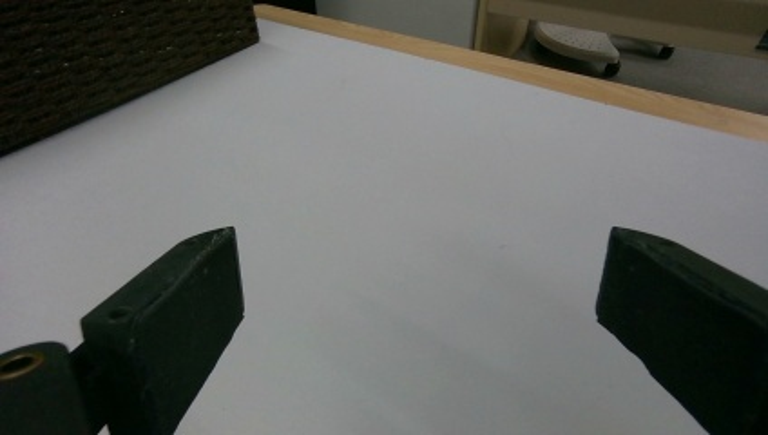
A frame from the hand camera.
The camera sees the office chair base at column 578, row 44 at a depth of 1661 mm.
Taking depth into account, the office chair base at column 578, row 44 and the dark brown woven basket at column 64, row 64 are 1820 mm apart.
